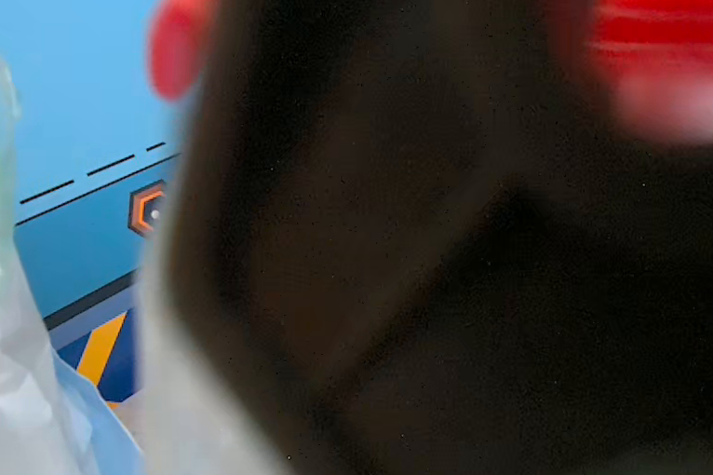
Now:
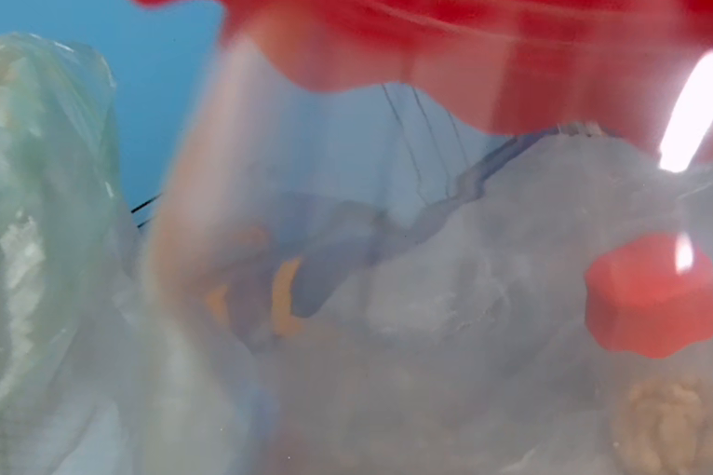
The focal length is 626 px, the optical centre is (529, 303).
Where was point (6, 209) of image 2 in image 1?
out of view
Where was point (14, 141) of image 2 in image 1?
out of view
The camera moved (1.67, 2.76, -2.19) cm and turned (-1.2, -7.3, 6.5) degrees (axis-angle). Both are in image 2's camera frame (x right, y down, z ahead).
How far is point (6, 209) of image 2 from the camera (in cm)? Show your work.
In image 1: out of view, so can't triangulate
Depth by eye ≈ 13.4 cm
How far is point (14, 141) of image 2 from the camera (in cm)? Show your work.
In image 1: out of view, so can't triangulate
Depth by eye ≈ 14.1 cm
